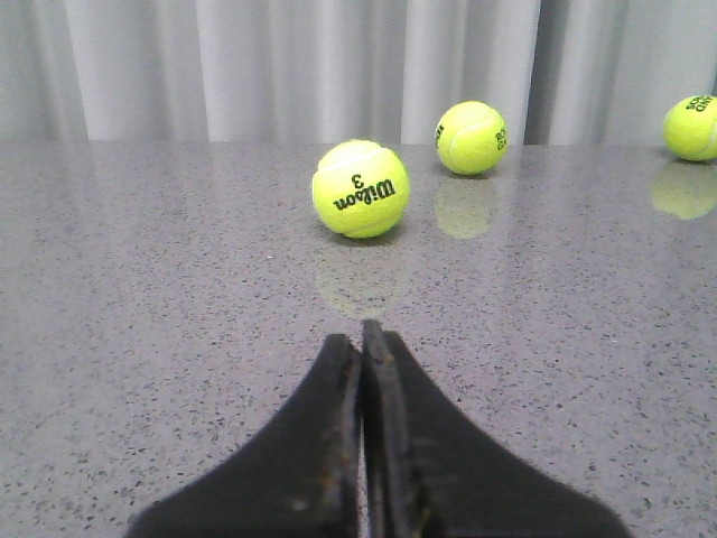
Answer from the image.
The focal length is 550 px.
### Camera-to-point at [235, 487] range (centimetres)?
approximately 6.2 centimeters

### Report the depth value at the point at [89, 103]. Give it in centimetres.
approximately 60.3 centimeters

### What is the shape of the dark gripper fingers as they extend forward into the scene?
The gripper fingers taper to a narrow end.

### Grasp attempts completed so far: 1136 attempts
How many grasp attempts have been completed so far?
A total of 1136 grasp attempts have been completed so far.

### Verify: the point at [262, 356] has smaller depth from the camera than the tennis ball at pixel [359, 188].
yes

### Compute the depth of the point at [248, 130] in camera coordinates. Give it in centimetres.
approximately 62.9 centimeters

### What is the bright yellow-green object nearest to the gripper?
It is a tennis ball.

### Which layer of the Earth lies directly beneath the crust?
The mantle.

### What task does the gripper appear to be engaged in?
Approaching balls, possibly to pick one up.

